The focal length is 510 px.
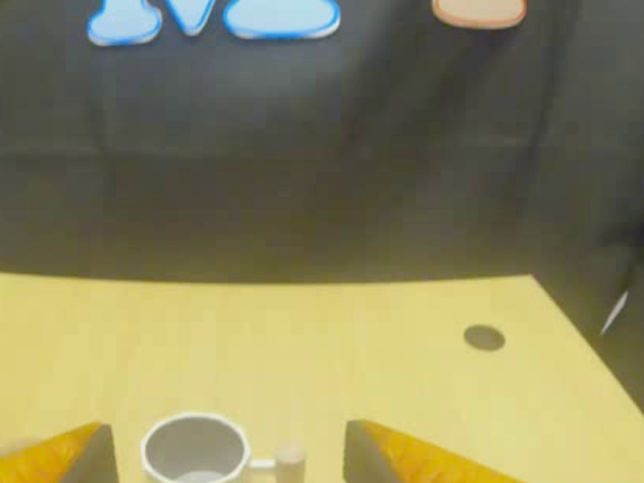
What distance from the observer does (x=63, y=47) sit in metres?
0.554

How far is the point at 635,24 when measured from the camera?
0.556 meters

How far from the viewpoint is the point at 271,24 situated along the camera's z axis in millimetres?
564

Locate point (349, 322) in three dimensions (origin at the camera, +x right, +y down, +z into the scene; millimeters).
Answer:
(35, 112, 600)

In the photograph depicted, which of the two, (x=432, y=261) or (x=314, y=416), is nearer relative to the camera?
(x=314, y=416)

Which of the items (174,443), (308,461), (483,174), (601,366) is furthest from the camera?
(483,174)

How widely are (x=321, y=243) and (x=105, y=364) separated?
0.341 m

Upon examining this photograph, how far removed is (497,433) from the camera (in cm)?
43.6

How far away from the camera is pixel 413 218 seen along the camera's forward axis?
0.687 m

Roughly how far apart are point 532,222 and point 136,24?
2.090ft

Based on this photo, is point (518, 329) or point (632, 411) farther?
point (518, 329)

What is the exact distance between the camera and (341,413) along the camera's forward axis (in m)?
0.465

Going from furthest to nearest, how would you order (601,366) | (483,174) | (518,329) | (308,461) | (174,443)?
(483,174) > (518,329) > (601,366) > (308,461) > (174,443)

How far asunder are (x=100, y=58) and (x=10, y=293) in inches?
15.22

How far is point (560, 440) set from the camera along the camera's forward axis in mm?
420

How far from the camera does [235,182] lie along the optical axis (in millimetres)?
645

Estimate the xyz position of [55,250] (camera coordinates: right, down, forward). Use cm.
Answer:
(-39.9, 2.3, 67.7)

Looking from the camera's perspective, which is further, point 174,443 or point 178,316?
point 178,316

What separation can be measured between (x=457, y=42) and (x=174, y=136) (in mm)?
400

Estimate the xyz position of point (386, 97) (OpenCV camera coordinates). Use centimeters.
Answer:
(8.8, -20.7, 61.5)

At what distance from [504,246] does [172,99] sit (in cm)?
52.7

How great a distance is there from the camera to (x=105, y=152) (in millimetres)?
618

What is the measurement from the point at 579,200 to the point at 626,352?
0.967ft
